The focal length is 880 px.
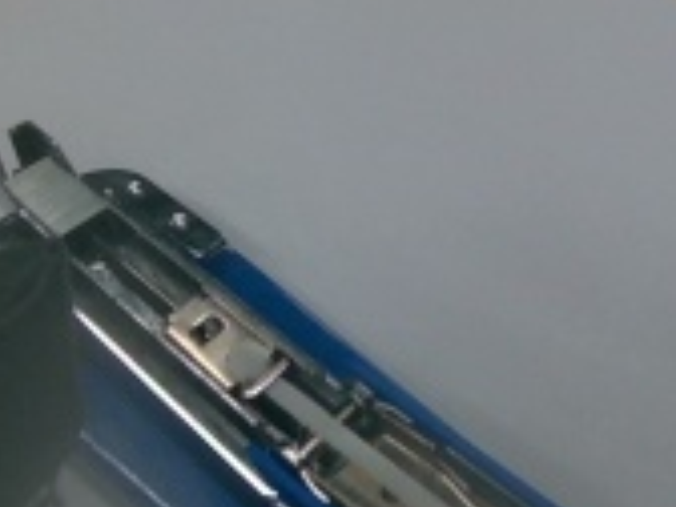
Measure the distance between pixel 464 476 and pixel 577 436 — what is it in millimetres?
49

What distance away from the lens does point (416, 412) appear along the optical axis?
0.15m

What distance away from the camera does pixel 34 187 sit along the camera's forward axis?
7.53 inches

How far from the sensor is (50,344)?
0.267 ft

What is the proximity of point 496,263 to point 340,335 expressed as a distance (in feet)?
0.14

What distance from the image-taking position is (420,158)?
23.9 centimetres

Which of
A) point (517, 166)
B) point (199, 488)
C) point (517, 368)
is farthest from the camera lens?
point (517, 166)

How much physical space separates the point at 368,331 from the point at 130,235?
0.06 m

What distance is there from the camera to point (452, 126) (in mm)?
248

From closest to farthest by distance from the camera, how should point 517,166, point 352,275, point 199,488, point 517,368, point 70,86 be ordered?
point 199,488
point 517,368
point 352,275
point 517,166
point 70,86

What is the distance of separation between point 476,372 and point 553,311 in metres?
0.03

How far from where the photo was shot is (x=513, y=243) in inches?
8.42

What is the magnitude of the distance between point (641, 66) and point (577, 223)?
0.239ft

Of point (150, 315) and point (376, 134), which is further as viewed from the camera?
point (376, 134)

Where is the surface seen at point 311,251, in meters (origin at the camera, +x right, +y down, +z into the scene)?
(-0.006, -0.001, 0.219)

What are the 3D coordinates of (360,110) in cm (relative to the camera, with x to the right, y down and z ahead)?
(0.7, -4.2, 25.6)

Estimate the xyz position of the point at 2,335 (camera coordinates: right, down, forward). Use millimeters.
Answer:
(-27, 7, 74)

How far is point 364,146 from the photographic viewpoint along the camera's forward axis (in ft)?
0.80

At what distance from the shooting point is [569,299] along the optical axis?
20.0 cm

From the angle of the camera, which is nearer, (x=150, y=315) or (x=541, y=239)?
(x=150, y=315)

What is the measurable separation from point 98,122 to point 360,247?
0.10 m

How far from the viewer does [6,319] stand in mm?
75

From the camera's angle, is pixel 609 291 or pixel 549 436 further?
pixel 609 291
